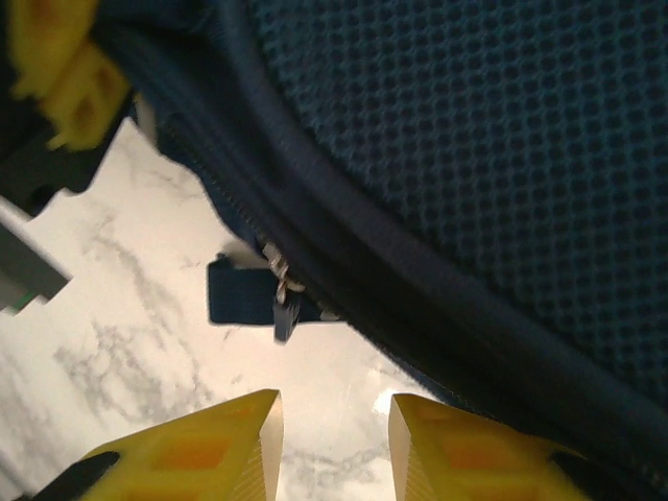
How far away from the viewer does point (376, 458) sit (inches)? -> 6.9
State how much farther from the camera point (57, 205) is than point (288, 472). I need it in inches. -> 3.2
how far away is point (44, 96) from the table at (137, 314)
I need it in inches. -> 7.5
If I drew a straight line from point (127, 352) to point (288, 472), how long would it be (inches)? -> 4.9
